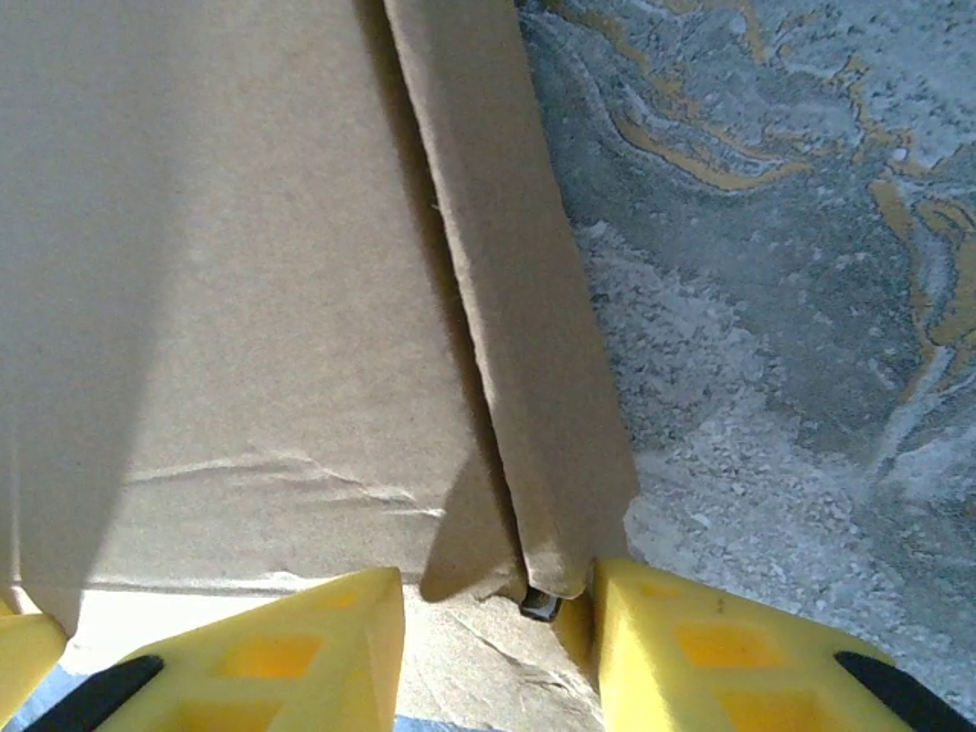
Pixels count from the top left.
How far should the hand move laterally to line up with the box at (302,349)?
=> 3.7 centimeters to the left.
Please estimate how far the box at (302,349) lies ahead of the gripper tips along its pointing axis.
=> 3.6 centimeters.
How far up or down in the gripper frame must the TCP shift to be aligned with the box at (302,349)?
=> 2.6 centimeters up.
